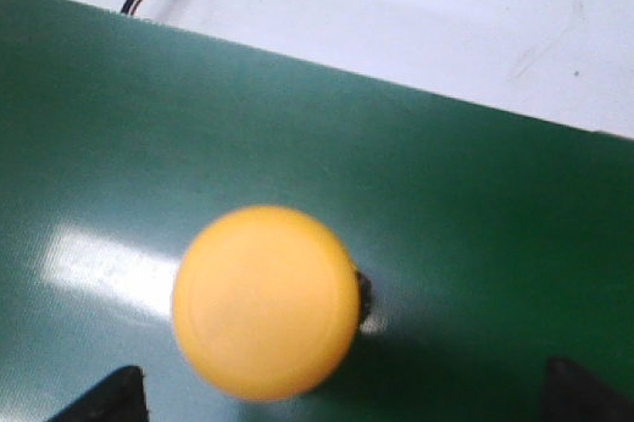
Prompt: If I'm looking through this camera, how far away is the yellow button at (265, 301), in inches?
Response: 4.3 in

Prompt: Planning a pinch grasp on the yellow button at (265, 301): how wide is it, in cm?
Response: 3.5 cm

